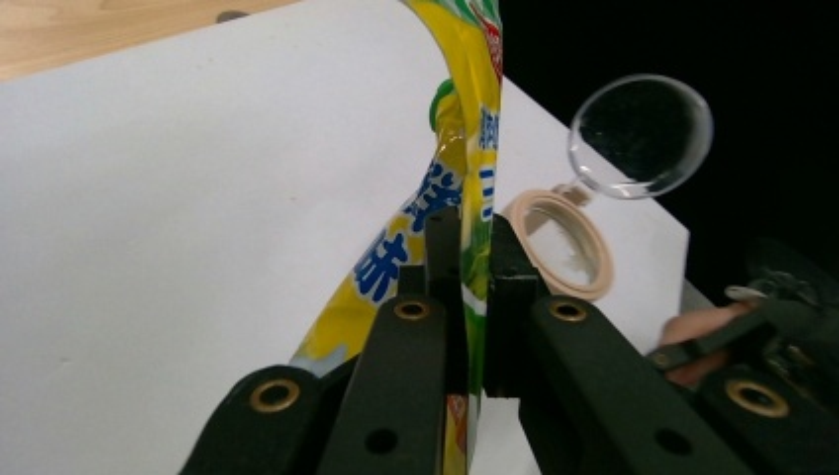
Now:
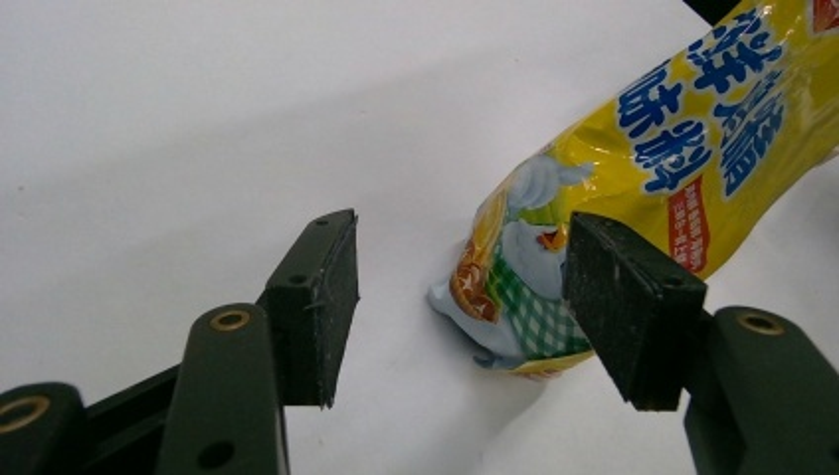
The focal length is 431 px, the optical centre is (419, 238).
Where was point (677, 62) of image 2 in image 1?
moved
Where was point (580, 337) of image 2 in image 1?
moved
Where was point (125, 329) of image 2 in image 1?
out of view
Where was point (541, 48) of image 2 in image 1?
[323, 170]
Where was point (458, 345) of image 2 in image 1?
out of view
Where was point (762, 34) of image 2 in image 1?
moved
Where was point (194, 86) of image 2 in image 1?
out of view
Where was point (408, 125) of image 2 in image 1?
[137, 354]
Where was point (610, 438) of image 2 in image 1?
out of view
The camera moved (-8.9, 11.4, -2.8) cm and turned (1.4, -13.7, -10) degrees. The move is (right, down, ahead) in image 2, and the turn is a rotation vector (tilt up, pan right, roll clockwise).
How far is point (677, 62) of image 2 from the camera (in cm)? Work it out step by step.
In image 1: it moved, so can't triangulate
Estimated depth ≈ 14.2 cm
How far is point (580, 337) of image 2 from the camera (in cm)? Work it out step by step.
In image 1: it moved, so can't triangulate
Estimated depth ≈ 13.2 cm
